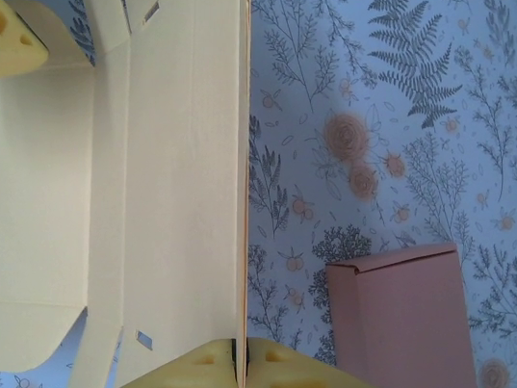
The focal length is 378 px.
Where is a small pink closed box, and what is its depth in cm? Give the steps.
Position in the image: (405, 337)
Opposite edges: (336, 359), (470, 339)
Size in pixels = √((470 - 336)² + (359 - 339)²) = 135 px
True size ≈ 11.2 cm
Depth = focal length · true size / size in pixels = 378 · 11.2 / 135 = 31.4 cm
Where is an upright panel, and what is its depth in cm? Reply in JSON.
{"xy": [185, 178], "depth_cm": 12.5}
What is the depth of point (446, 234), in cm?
36.0
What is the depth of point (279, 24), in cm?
31.7
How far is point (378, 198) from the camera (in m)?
0.338
